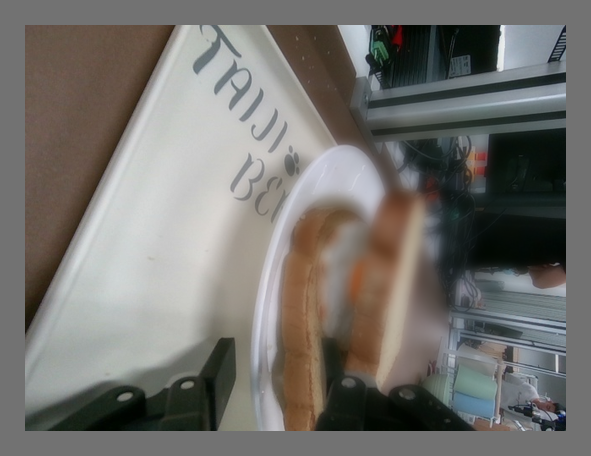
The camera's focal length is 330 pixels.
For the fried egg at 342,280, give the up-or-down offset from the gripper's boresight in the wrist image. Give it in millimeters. up 27
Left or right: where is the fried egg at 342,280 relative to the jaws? right
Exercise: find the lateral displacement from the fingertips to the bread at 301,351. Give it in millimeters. right 12
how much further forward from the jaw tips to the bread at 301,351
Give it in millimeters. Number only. 26
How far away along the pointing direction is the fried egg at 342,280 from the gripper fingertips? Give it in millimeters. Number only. 48
